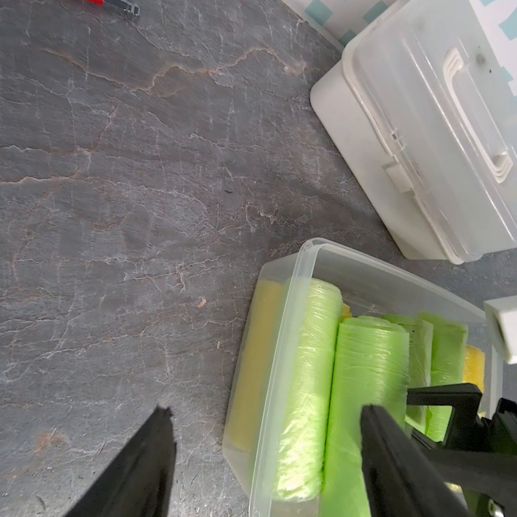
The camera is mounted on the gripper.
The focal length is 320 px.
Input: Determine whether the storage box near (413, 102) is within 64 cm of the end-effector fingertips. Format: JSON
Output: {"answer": true}
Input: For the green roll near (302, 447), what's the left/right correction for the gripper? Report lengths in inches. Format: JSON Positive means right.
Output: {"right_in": 1.0}
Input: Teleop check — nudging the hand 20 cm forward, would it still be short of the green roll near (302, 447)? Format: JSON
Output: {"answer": false}
